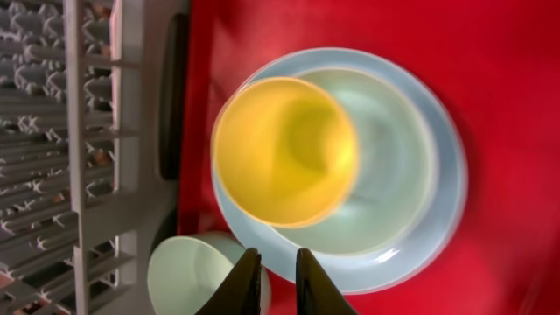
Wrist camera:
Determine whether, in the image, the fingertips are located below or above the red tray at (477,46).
below
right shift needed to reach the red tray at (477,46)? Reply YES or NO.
YES
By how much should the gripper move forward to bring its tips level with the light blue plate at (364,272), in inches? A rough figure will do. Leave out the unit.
4
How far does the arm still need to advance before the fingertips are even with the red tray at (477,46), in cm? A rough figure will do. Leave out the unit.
12
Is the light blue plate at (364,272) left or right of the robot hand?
right
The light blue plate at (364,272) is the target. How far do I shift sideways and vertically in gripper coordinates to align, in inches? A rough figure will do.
3 to the right, then 4 down
